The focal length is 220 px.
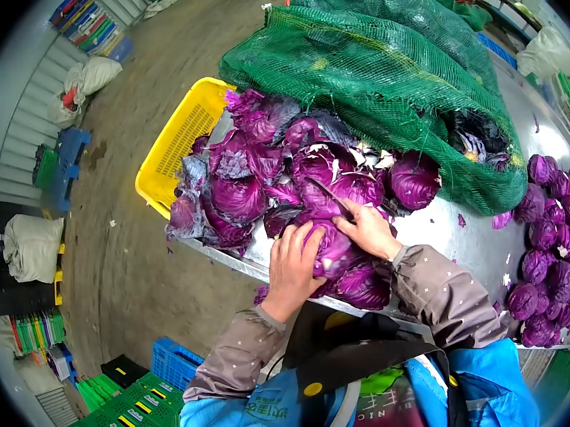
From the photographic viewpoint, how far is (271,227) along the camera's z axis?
451 millimetres

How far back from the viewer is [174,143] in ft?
2.923

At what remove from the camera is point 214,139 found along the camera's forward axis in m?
0.513

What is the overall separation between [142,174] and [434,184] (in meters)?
1.039

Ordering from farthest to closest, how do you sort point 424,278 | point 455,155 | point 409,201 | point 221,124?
point 221,124
point 409,201
point 455,155
point 424,278

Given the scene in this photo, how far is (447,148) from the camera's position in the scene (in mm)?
287

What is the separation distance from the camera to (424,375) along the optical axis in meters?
0.157

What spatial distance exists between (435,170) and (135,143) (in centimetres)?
206.9

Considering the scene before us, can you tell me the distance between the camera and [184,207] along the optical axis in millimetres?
499

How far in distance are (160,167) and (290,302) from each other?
0.895m

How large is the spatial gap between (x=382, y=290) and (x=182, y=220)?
0.484 m

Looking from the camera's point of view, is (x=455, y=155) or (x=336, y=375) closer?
(x=336, y=375)

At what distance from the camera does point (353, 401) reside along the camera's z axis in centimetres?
14.8

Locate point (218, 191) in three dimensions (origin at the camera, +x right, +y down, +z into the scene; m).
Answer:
(-0.143, -0.048, 0.455)

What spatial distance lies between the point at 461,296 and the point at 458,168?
0.257 metres

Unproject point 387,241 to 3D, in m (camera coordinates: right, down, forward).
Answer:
(0.155, 0.042, 0.302)

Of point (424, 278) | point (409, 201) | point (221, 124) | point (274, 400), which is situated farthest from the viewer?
point (221, 124)

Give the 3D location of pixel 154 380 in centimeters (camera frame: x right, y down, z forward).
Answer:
(-103.4, 128.9, 109.6)

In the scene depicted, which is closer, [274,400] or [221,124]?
[274,400]

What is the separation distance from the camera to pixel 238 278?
1.303 meters

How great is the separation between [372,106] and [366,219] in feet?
0.640

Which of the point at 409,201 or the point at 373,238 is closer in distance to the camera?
the point at 373,238

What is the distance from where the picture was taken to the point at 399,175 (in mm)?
426
